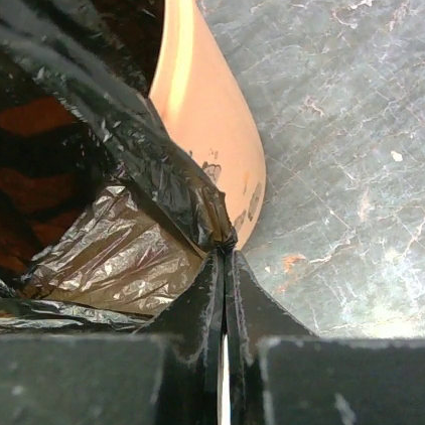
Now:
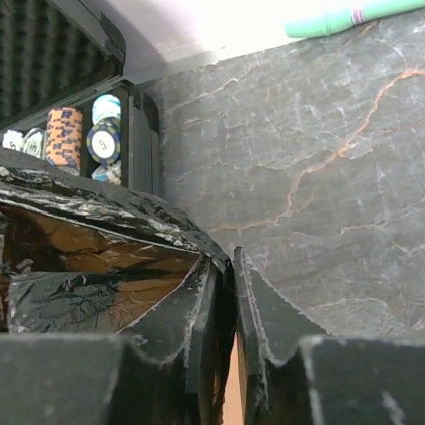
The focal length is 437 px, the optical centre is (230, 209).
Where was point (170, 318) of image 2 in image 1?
on the gripper
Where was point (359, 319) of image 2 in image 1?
[282, 64]
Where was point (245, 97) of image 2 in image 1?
out of view
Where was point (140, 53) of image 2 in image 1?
out of view
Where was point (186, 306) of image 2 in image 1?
on the gripper
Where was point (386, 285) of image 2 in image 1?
[295, 33]
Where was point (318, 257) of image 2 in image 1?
[239, 35]
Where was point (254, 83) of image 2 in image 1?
out of view
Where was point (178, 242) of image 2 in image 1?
moved
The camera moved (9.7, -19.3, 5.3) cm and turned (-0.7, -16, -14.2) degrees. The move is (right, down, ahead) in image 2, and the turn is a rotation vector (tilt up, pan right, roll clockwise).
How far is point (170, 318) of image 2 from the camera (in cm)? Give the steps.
In image 1: it moves with the camera, so can't triangulate
Depth by eye ≈ 8.7 cm
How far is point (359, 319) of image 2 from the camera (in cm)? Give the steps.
In image 1: (282, 64)
Lens distortion: small
Corrected for the turn = (282, 64) rotated by (0.7, 16, 14.2) degrees = (452, 80)
Disparity in y = 80 - 319 = -239 px
Pixels from centre = 80 - 209 = -129 px
Depth = (focal length × move down - pixels from centre × move ahead) / disparity = (437 × (-19.3) - (-129) × 5.3) / (-239) = (-8434.1 - (-683.7)) / (-239) = -7750.4 / (-239) = 32.4 cm
